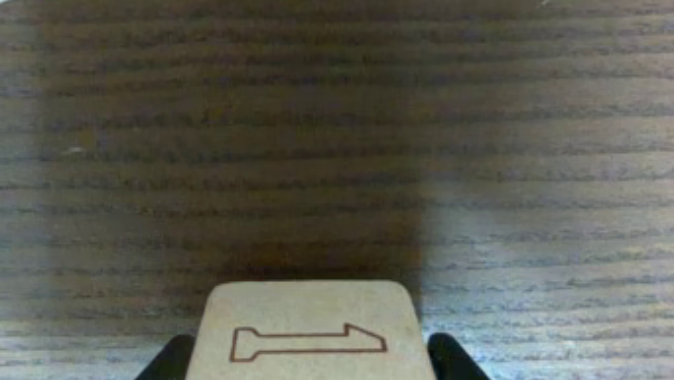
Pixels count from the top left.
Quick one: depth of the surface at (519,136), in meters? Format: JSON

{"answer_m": 0.101}

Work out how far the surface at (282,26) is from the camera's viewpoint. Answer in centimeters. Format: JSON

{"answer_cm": 9.2}

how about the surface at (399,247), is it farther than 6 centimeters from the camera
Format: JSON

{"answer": true}

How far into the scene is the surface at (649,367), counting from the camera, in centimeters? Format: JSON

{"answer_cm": 11.5}

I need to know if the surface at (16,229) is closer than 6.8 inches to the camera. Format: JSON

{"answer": true}

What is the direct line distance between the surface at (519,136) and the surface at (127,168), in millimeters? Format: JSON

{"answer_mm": 60}

